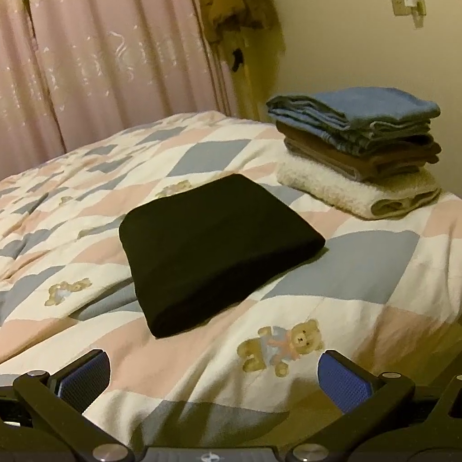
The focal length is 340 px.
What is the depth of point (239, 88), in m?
2.051
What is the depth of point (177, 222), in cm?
46.1
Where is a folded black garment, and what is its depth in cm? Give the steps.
Pixel: (219, 246)
Opposite edges: (134, 282), (292, 209)
Size in pixels = √((292 − 134)² + (282 − 209)²) = 174 px
Actual size ≈ 22.2 cm
Distance = focal length × actual size / size in pixels = 340 × 22.2 / 174 = 43.4 cm
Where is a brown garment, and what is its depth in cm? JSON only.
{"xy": [232, 2], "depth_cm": 143.5}
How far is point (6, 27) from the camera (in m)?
1.294
